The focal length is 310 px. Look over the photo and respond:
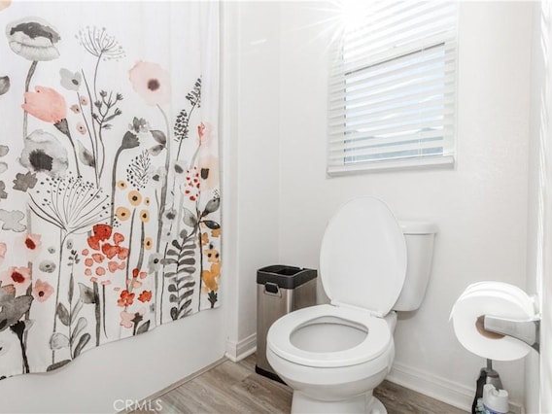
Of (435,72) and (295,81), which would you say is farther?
(295,81)

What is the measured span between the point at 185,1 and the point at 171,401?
71.8 inches

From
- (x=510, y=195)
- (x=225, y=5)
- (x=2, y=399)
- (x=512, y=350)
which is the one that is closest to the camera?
(x=512, y=350)

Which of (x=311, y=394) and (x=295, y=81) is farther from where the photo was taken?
(x=295, y=81)

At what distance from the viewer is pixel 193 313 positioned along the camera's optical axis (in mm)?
1546

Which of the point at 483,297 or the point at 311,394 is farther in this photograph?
the point at 311,394

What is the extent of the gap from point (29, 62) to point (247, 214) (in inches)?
44.4

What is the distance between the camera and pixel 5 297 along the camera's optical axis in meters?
0.97

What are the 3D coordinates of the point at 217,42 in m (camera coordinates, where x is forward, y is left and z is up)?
(1.59, 0.31, 0.85)

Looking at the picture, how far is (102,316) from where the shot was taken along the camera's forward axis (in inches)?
47.3

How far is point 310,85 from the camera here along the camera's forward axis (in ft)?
5.99

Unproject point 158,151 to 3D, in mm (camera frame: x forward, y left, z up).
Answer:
(1359, 521, 248)

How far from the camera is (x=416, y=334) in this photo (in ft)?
4.81

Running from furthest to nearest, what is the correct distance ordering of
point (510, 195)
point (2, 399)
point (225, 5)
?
point (225, 5) > point (510, 195) > point (2, 399)

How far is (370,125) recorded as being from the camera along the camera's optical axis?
1.61 m

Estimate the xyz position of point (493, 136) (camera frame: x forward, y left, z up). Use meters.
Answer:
(1.27, -0.86, 0.28)

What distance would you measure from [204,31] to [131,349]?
1.52 m

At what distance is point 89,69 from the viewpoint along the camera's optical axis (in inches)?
44.6

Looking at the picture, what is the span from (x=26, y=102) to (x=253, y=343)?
1.54m

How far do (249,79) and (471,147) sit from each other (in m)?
1.15

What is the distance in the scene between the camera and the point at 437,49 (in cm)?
140

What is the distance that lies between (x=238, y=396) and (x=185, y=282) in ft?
1.88

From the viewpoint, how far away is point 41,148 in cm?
103
